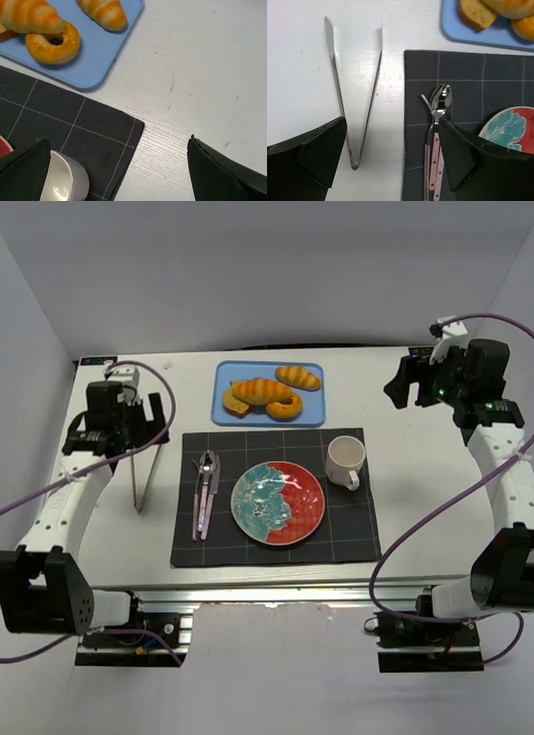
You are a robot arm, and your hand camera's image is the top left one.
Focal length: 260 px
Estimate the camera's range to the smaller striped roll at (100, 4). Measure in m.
0.449 m.

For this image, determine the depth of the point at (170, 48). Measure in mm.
448 mm.

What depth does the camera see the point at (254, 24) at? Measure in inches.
17.6 in.

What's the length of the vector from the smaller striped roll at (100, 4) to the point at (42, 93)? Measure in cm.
18.2 cm.

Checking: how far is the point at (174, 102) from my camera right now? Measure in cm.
41.5 cm.

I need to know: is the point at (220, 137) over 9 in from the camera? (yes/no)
Yes.

